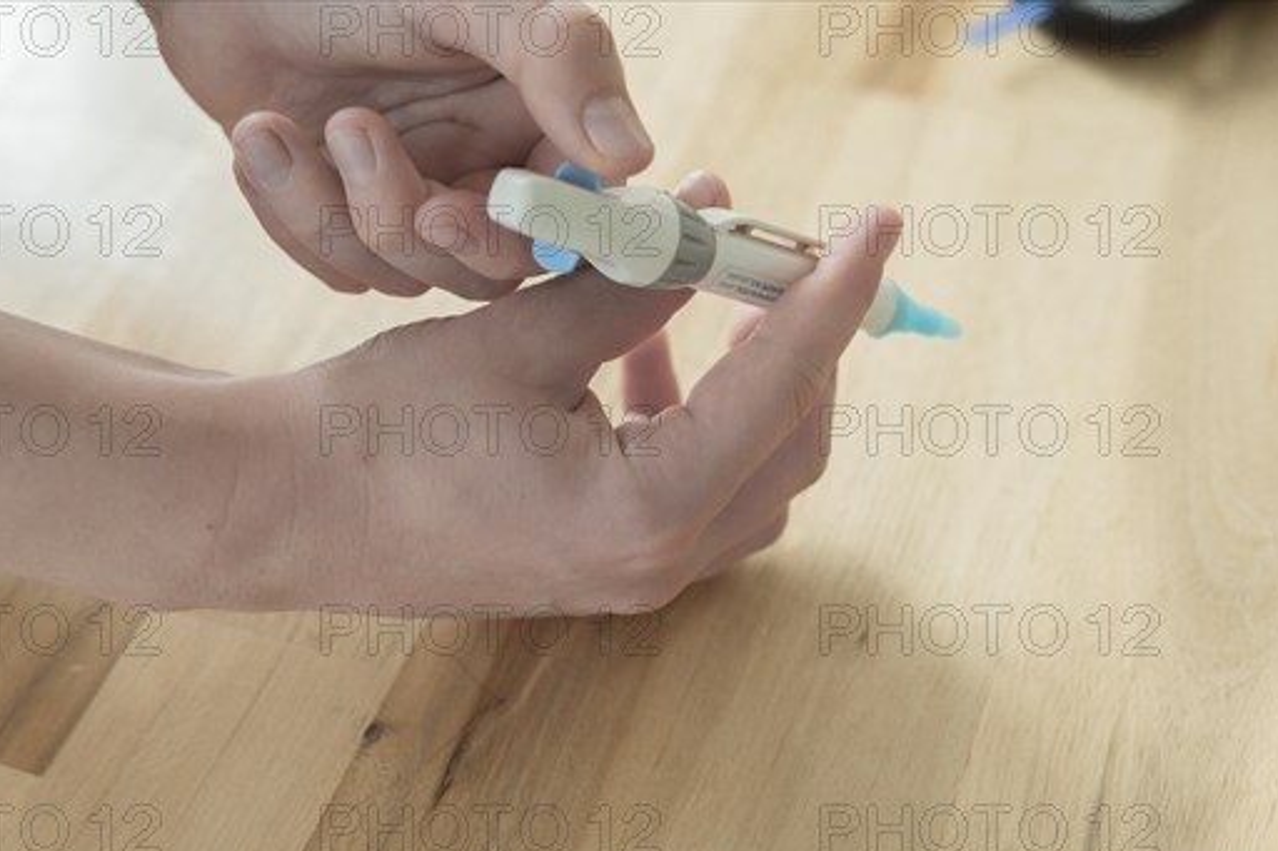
- width (the lancing device @ 677,243): 2.0 cm
- length of the lancing device @ 677,243: 11.8 cm
- viewer distance to the lancing device @ 677,243: 61.7 cm
